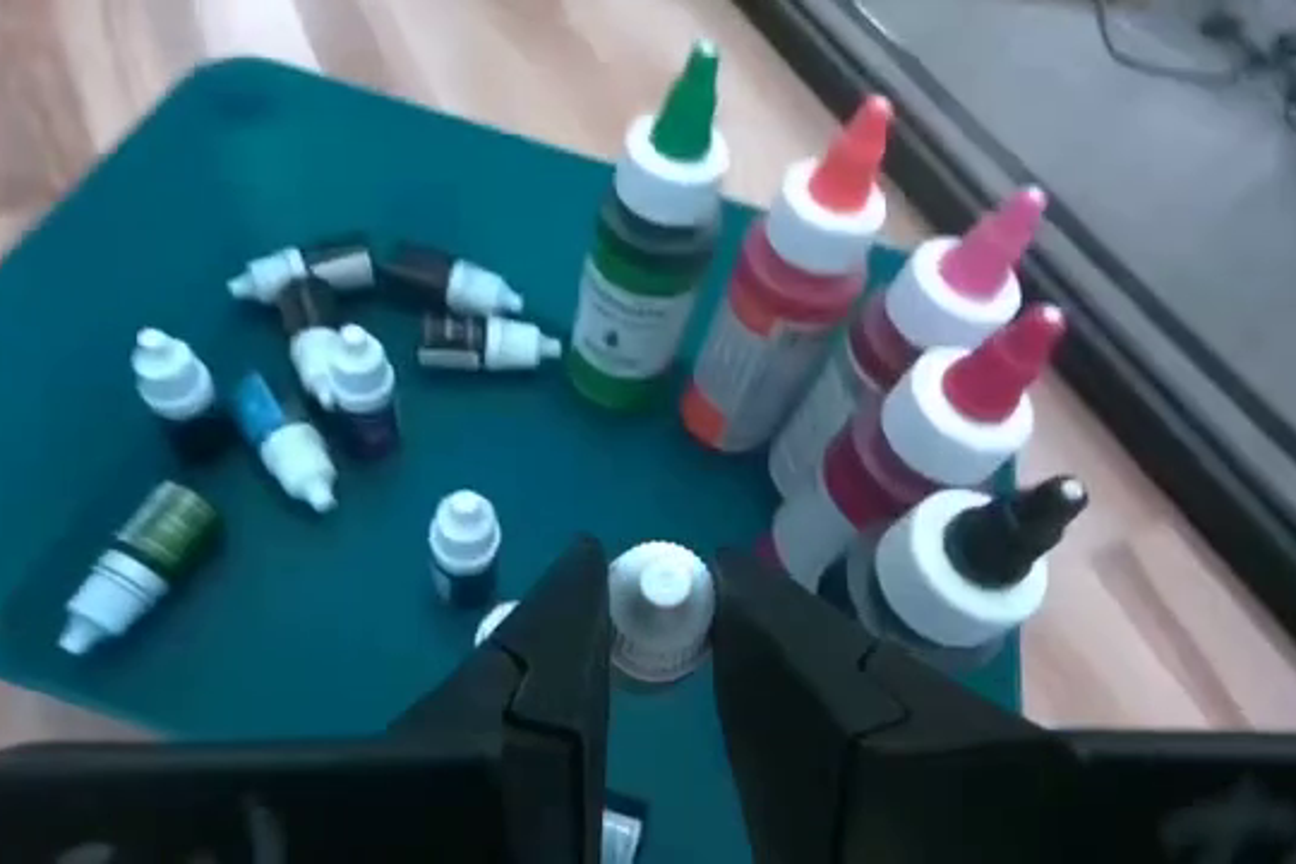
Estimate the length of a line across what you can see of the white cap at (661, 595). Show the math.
Physical span ~ 1.8 cm
Opposite edges: (658, 542), (666, 679)
Apparent span = sqrt((666 - 658)**2 + (679 - 542)**2) = 137 px
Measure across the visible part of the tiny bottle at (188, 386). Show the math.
Physical span ~ 1.9 cm
Opposite edges: (152, 410), (210, 373)
Apparent span = sqrt((210 - 152)**2 + (410 - 373)**2) = 69 px
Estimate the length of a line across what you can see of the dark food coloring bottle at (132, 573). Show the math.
Physical span ~ 1.8 cm
Opposite edges: (106, 549), (160, 598)
Apparent span = sqrt((160 - 106)**2 + (598 - 549)**2) = 73 px
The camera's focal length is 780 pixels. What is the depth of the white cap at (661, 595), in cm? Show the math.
Depth = focal length * physical span / apparent span = 780 * 1.8 / 137 = 10.2 cm
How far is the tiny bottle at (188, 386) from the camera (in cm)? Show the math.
Depth = focal length * physical span / apparent span = 780 * 1.9 / 69 = 21.5 cm
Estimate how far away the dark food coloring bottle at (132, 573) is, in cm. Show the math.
Depth = focal length * physical span / apparent span = 780 * 1.8 / 73 = 19.2 cm
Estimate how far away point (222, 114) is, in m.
0.243
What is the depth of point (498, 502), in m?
0.243
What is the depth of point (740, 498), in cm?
25.5
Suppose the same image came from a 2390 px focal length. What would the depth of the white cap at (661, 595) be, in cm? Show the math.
Depth = focal length * physical span / apparent span = 2390 * 1.8 / 137 = 31.4 cm
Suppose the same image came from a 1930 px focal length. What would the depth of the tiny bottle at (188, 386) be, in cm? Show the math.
Depth = focal length * physical span / apparent span = 1930 * 1.9 / 69 = 53.1 cm
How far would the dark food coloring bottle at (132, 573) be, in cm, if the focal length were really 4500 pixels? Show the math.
Depth = focal length * physical span / apparent span = 4500 * 1.8 / 73 = 111.0 cm
